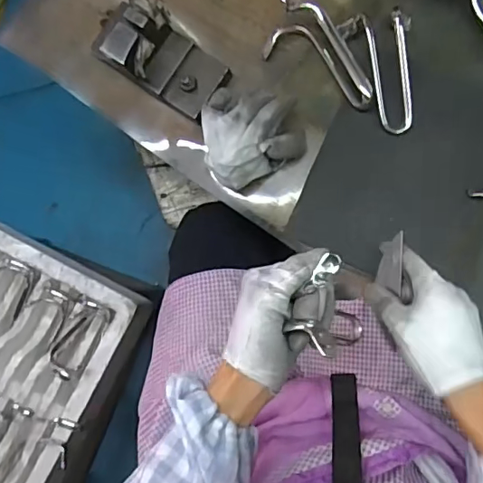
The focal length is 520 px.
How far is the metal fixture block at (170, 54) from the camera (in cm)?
48.6
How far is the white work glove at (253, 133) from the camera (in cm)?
48.2
